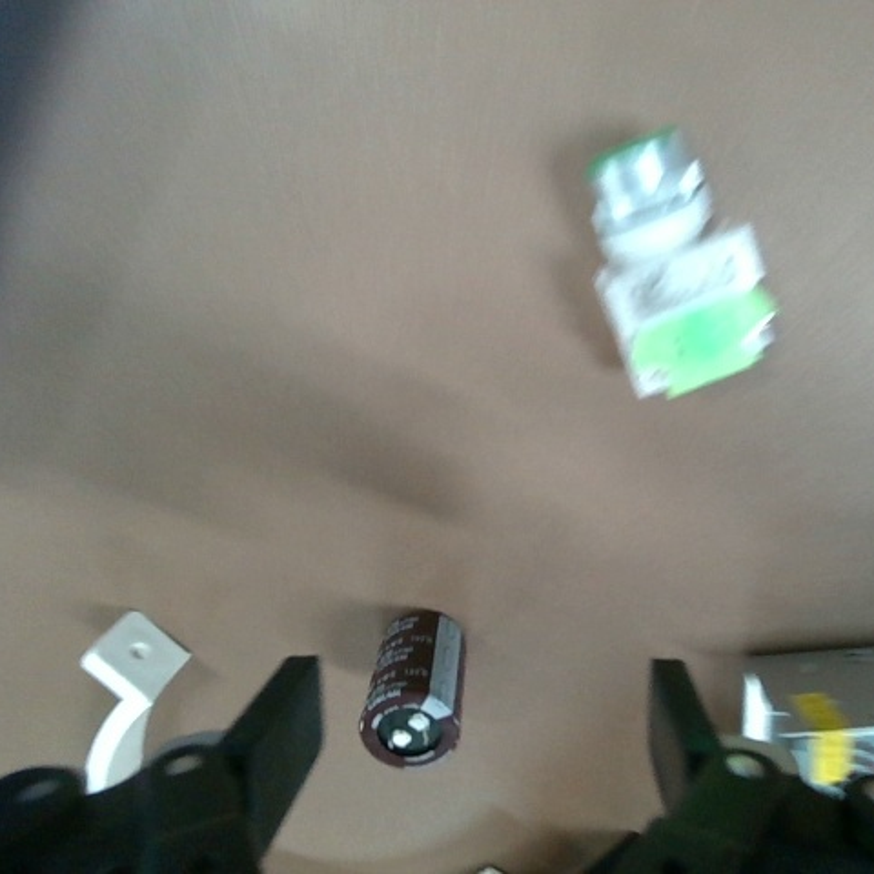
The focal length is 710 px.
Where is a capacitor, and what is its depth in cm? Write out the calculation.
Position in the image: (414, 689)
Opposite edges: (406, 768), (419, 610)
Size in pixels = sqrt((419 - 406)**2 + (768 - 610)**2) = 159 px
True size ~ 4.9 cm
Depth = focal length * true size / size in pixels = 710 * 4.9 / 159 = 21.9 cm
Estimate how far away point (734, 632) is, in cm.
24.6
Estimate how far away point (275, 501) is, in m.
0.225
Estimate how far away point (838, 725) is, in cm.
21.6
